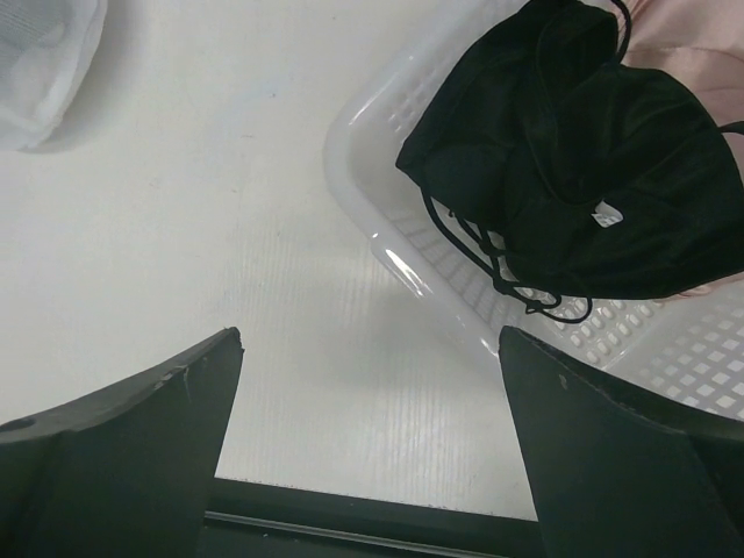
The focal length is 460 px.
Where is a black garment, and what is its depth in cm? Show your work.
Pixel: (541, 134)
Edge pixels: (467, 52), (697, 285)
Size in the image = √((697 - 467)² + (285 - 52)²) = 327 px
Actual size ≈ 18.1 cm
Depth = focal length · actual size / size in the image = 460 · 18.1 / 327 = 25.5 cm
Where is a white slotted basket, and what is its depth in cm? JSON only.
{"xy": [680, 349], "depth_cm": 28.2}
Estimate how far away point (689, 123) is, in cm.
22.7
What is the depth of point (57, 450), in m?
0.063
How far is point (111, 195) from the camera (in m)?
0.364
